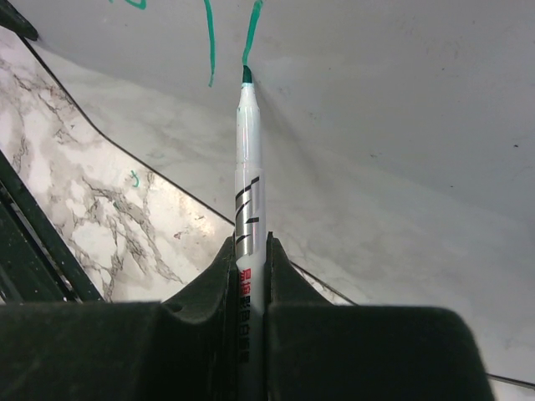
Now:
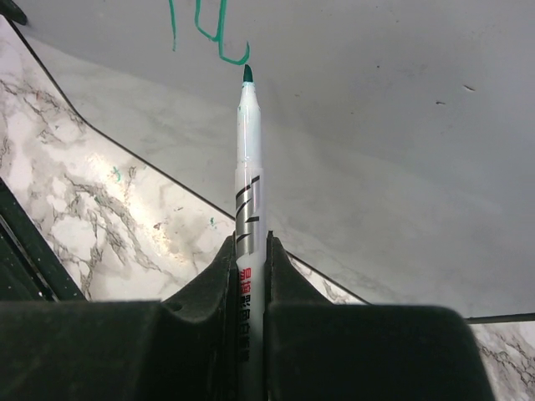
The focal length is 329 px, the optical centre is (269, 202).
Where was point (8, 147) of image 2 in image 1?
[26, 147]
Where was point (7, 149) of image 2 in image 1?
[25, 150]
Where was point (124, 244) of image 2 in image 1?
[145, 253]
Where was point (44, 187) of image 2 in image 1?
[63, 190]
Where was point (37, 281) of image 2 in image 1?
[61, 285]
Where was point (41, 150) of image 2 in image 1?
[58, 151]
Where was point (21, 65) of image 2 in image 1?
[33, 58]
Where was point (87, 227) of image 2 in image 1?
[107, 234]
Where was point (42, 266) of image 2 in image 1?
[66, 269]
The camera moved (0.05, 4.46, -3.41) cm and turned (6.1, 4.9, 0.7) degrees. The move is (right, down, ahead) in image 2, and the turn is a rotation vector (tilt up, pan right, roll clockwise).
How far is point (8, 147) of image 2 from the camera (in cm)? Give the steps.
In image 1: (26, 147)
Lens distortion: small
Corrected for the turn = (26, 147) rotated by (-6.1, -4.9, -0.7) degrees = (-18, 183)
Disparity in y = 183 - 147 = 36 px
Pixels from centre = 183 - 202 = -19 px
Depth = (focal length × move down - pixels from centre × move ahead) / disparity = (329 × 4.46 - (-19) × (-3.41)) / 36 = (1467.34 - 64.79) / 36 = 1402.55 / 36 = 39.0 cm
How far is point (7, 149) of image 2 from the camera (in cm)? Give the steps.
In image 1: (25, 150)
Lens distortion: small
Corrected for the turn = (25, 150) rotated by (-6.1, -4.9, -0.7) degrees = (-19, 186)
Disparity in y = 186 - 149 = 37 px
Pixels from centre = 186 - 202 = -16 px
Depth = (focal length × move down - pixels from centre × move ahead) / disparity = (329 × 4.46 - (-16) × (-3.41)) / 37 = (1467.34 - 54.56) / 37 = 1412.78 / 37 = 38.2 cm
